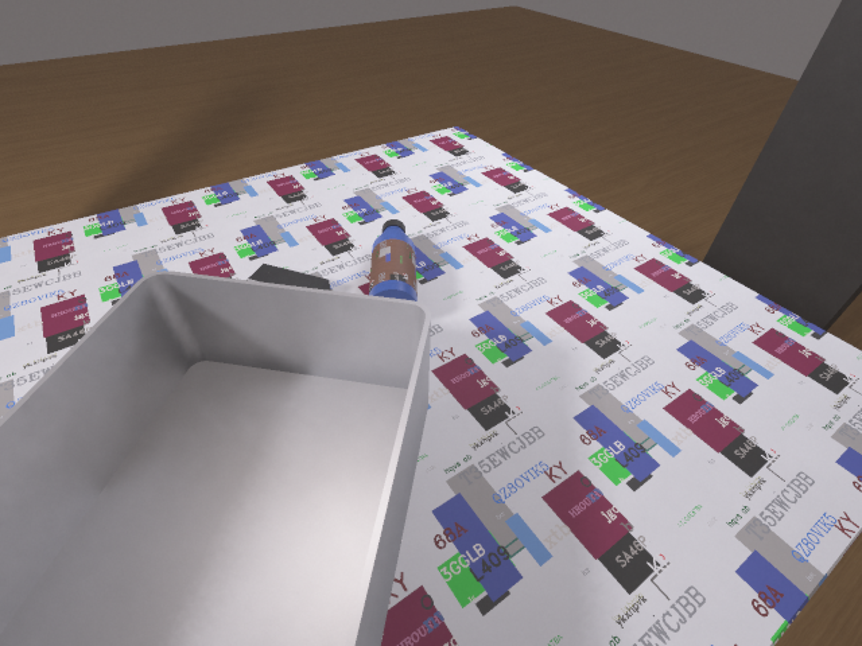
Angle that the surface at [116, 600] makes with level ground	0°
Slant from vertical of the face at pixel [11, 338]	90°
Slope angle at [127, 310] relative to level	89°
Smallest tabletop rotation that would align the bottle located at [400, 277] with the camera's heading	4°
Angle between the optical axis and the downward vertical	46°
